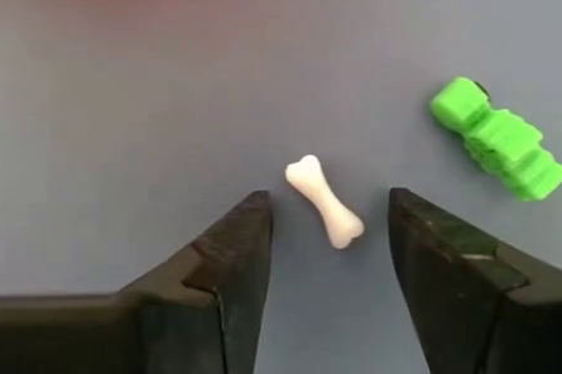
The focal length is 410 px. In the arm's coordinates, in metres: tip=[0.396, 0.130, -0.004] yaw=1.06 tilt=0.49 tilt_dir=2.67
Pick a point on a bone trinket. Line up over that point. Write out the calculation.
Bone trinket: at (325, 201)
Going straight down, the gripper lands at: (326, 214)
Error right in the picture ≈ -0.001 m
Error up in the picture ≈ 0.003 m
Picture right, in the arm's axes = (cos(yaw), sin(yaw)) = (cos(1.06), sin(1.06)) = (0.489, 0.872)
Picture up, in the arm's axes = (-sin(yaw), cos(yaw)) = (-0.872, 0.489)
Move = error right × picture right + error up × picture up = -0.001 × (0.489, 0.872) + 0.003 × (-0.872, 0.489) = (-0.003, 0.001) m
Goal = tip + move = (0.396, 0.130) + (-0.003, 0.001) = (0.393, 0.131) m
Distance to move = √((-0.003)² + 0.001²) = 0.003 m
Lined up before moving (within 0.02 m)? 0.003 < 0.02, so yes
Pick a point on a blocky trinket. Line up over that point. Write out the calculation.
Blocky trinket: at (499, 145)
Going straight down, the gripper lands at: (326, 214)
Error right in the picture ≈ 0.039 m
Error up in the picture ≈ 0.016 m
Picture right, in the arm's axes = (cos(yaw), sin(yaw)) = (cos(1.06), sin(1.06)) = (0.489, 0.872)
Picture up, in the arm's axes = (-sin(yaw), cos(yaw)) = (-0.872, 0.489)
Move = error right × picture right + error up × picture up = 0.039 × (0.489, 0.872) + 0.016 × (-0.872, 0.489) = (0.005, 0.042) m
Goal = tip + move = (0.396, 0.130) + (0.005, 0.042) = (0.401, 0.172) m
Distance to move = √(0.005² + 0.042²) = 0.042 m
Lined up before moving (within 0.02 m)? 0.042 ≥ 0.02, so no
